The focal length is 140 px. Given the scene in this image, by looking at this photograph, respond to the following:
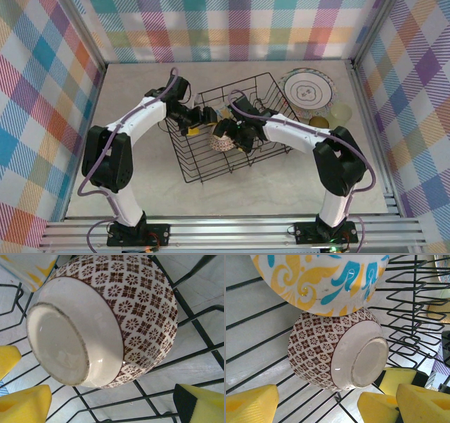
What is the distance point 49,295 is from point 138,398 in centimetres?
16.0

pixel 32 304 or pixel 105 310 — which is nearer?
pixel 105 310

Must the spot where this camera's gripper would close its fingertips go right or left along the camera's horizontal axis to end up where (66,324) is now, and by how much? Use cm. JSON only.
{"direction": "left", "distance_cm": 2.4}

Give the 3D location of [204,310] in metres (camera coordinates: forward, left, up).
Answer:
(0.109, -0.076, 0.023)

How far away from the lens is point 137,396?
0.179 m

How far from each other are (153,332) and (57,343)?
56 millimetres

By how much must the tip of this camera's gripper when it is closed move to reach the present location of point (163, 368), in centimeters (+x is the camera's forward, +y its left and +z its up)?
(5.3, -5.5, 0.4)

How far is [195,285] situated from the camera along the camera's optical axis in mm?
107

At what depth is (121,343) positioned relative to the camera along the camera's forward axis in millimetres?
74

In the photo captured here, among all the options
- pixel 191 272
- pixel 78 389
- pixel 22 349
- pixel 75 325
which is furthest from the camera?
pixel 22 349

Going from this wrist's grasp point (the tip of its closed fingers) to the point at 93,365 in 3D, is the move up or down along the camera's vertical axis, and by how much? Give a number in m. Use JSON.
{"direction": "up", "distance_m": 0.021}

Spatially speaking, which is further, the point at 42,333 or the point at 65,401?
the point at 65,401

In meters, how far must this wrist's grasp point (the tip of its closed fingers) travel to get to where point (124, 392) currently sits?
0.104

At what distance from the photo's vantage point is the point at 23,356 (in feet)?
1.043

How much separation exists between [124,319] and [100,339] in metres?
0.016

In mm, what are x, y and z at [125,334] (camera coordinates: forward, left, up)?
(72, -8, 3)

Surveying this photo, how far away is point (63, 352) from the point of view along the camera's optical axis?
81mm

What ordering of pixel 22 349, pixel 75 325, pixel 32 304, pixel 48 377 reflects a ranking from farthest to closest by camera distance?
pixel 22 349 → pixel 48 377 → pixel 32 304 → pixel 75 325

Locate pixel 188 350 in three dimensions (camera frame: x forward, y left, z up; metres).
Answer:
(0.126, -0.072, -0.010)

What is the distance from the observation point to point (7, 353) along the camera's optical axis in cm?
13.5

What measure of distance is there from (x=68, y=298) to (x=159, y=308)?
5.0 cm

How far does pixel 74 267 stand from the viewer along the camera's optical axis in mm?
78

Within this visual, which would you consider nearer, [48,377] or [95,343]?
[95,343]

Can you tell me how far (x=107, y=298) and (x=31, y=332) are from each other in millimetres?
57

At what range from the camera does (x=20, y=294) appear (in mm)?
232

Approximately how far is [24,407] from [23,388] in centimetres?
41.2

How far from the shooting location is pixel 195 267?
0.338ft
